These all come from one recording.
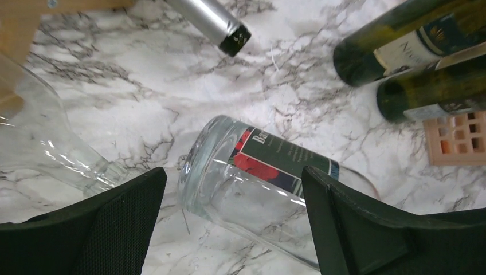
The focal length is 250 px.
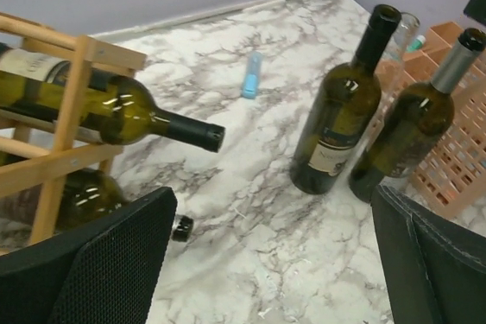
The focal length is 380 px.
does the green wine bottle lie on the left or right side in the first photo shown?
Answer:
right
